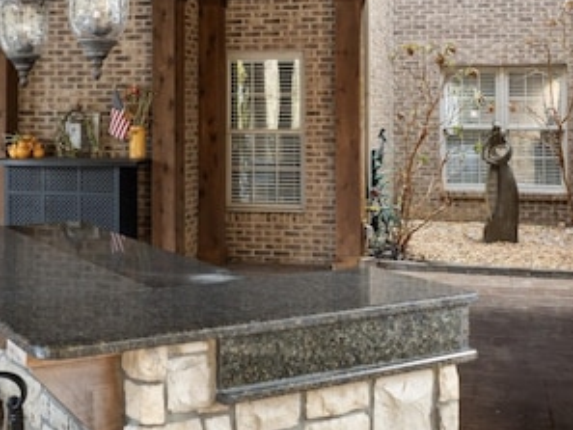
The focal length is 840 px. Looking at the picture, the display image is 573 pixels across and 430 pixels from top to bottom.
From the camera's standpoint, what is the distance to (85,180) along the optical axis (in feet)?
26.2

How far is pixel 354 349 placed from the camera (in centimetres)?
198

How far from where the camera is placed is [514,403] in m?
4.67

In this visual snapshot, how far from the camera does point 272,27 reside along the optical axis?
8833 millimetres

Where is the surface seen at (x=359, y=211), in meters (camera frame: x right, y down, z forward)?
(0.74, -0.04, 8.59)

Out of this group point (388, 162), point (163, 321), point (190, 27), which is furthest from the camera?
point (388, 162)

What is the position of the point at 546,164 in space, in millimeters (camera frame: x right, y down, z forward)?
(3756, -730, 12387)

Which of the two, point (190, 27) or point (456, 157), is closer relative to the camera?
point (190, 27)

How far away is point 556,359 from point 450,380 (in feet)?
12.2

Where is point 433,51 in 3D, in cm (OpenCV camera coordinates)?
(210, -236, 1218)

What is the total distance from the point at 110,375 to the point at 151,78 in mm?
7014

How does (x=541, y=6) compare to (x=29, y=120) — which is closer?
(x=29, y=120)

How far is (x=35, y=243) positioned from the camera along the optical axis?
324 centimetres

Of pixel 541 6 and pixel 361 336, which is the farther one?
pixel 541 6

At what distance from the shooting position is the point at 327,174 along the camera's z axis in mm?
8881

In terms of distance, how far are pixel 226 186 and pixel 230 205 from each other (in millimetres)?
216

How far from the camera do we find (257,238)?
29.6 ft

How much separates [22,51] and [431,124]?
31.4ft

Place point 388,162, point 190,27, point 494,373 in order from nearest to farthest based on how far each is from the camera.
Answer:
point 494,373 → point 190,27 → point 388,162

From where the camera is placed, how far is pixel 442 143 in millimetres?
12645

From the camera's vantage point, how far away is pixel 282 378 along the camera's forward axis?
1875mm

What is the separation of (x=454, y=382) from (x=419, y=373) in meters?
0.11

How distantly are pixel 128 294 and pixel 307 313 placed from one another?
0.52 metres
